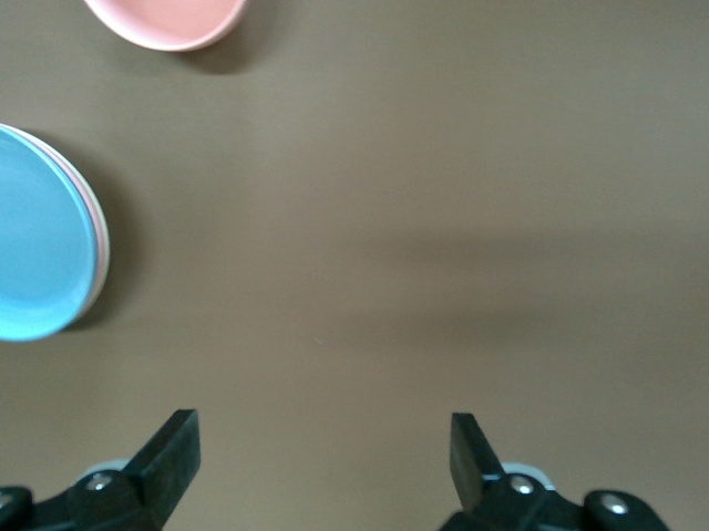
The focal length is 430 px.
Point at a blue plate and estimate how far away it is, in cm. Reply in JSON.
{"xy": [48, 235], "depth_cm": 38.4}
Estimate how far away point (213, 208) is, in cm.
40.6
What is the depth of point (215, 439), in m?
0.465
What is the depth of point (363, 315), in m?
0.429
